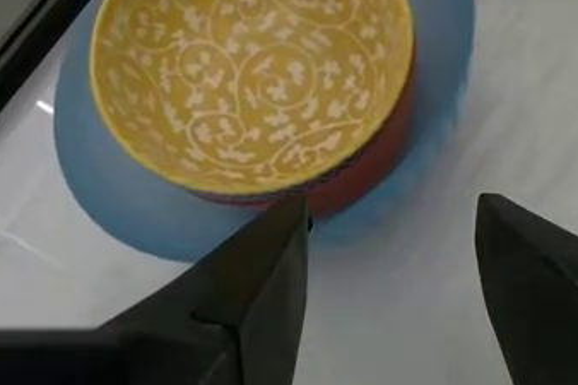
Is the yellow patterned bowl seen at (250,45) sitting left or right of the fingertips? Answer in JSON.

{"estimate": "left"}

pointing at the light blue bowl seen at (443,2): required horizontal and vertical move
Measure in inches. Answer in JSON. Positive means left and down.

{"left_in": -0.9, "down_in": -1.1}

up or down in the picture so the gripper points at the yellow patterned bowl seen at (250,45)
Answer in JSON.

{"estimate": "up"}

Determine whether the gripper is lined up with the orange-red bowl seen at (380,161) to a tolerance of 1.4 inches. Answer in JSON.

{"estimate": true}

